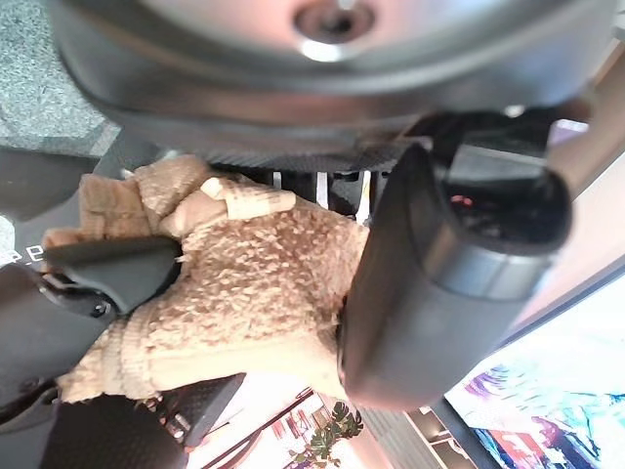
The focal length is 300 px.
How much distance separates the camera from the spot at pixel 85,138? (Unit: metres) Use a full sentence.
Answer:
The z-distance from the camera to the spot at pixel 85,138 is 0.497m.
Which is closer to where the photo was taken from, the spot at pixel 51,323 or the spot at pixel 126,231? Use a full sentence.
Answer:
Between the spot at pixel 51,323 and the spot at pixel 126,231, the one that comes first in depth is the spot at pixel 51,323.
Can you tell me which is farther away, the spot at pixel 535,282 or the spot at pixel 189,372? Use a full sentence.
Answer:
Comparing the spot at pixel 535,282 with the spot at pixel 189,372, the object at greater depth is the spot at pixel 189,372.
From the camera, how far is the spot at pixel 503,22? (Unit: metres) Use a full sentence.
Answer:
The camera is separated from the spot at pixel 503,22 by 0.060m.
the camera and the spot at pixel 219,327 more than 0.2m apart? Yes or no?
Answer:
no
